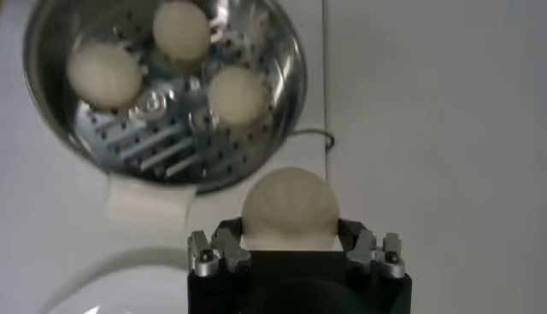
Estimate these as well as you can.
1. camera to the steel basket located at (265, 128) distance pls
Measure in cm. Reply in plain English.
40.2 cm from the camera.
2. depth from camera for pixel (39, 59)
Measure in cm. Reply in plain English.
I'd estimate 28.7 cm.
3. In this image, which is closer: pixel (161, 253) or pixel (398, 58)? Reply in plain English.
Closer: pixel (161, 253)
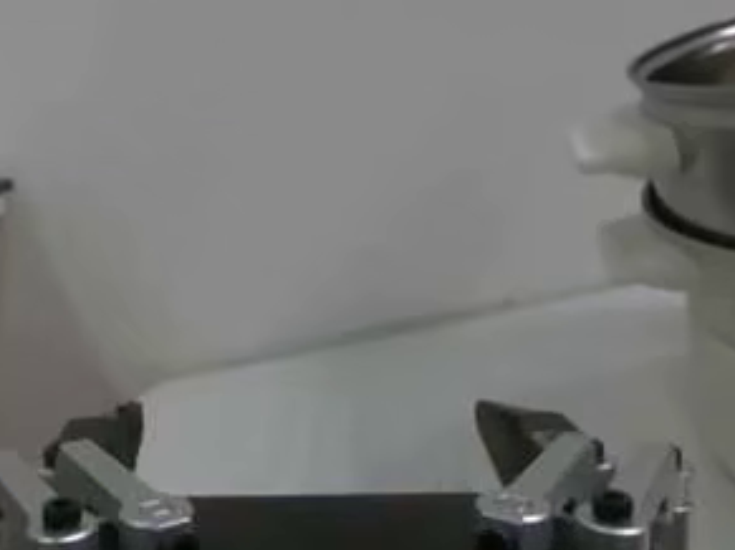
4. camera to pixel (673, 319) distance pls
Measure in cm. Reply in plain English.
66.2 cm from the camera.
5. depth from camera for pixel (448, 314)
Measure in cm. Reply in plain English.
I'd estimate 76.3 cm.
